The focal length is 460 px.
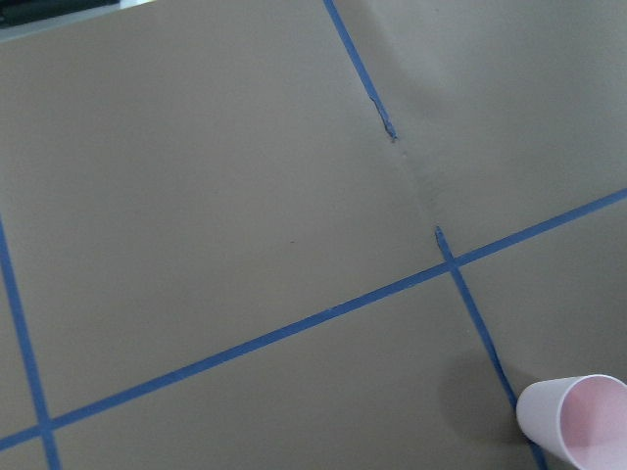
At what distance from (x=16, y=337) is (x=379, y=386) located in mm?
335

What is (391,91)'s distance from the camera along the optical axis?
510mm

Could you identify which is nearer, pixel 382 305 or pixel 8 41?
pixel 382 305

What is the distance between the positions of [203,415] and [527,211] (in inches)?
15.17

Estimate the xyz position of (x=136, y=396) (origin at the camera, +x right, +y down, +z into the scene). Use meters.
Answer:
(-0.158, 0.142, 0.407)

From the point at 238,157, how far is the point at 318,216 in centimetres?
10.5

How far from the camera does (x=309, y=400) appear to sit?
1.374 feet

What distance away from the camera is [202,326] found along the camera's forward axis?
0.427m

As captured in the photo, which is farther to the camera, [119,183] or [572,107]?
[572,107]

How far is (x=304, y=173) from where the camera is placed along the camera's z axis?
18.72 inches

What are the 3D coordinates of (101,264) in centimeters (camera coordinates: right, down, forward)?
(-20.2, 2.6, 43.4)

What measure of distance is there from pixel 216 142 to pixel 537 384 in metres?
0.395

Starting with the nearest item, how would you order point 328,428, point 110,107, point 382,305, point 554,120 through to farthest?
point 328,428 → point 382,305 → point 110,107 → point 554,120

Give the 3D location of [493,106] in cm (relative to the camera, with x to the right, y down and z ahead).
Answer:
(20.3, -14.9, 51.6)

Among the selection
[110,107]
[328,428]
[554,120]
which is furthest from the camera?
[554,120]

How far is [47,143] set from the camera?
1.510ft

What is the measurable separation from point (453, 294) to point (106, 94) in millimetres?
414

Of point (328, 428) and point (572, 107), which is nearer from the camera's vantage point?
point (328, 428)

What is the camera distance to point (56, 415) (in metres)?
0.397

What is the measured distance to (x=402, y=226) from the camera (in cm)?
47.0

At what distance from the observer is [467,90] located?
519mm

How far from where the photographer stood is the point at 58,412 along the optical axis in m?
0.398

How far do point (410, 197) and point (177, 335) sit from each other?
27.0 cm
